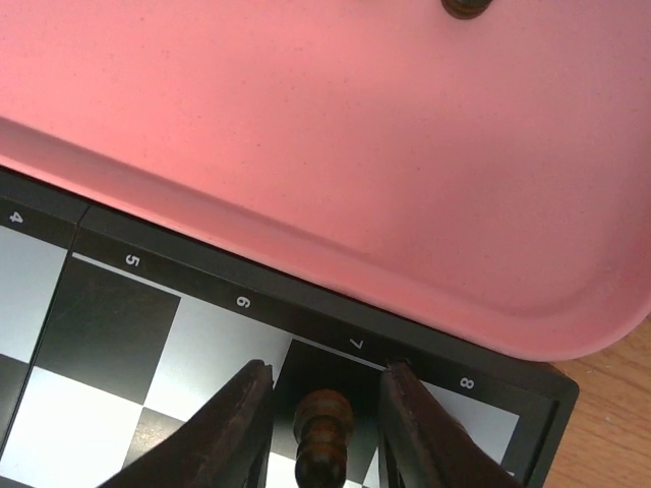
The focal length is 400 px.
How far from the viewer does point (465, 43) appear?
0.116 metres

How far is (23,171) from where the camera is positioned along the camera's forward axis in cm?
10.7

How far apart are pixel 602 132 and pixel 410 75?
6.0 cm

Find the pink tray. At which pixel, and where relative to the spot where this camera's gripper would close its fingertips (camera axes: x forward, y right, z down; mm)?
[356,153], offset (22, 8, -60)

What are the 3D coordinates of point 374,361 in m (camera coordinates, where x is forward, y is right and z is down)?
(0.106, 0.013, 0.032)

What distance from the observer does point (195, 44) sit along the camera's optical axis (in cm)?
11.7

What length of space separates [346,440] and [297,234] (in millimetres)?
57

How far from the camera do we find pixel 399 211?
118 mm

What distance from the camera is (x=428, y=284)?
0.388 ft

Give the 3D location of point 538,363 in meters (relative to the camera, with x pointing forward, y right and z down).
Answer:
(0.111, 0.060, 0.034)

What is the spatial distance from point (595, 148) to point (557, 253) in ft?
0.108

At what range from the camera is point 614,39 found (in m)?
0.116

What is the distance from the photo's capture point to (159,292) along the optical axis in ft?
0.348

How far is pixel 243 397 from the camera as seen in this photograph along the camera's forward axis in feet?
0.234

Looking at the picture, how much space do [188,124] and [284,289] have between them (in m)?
0.057
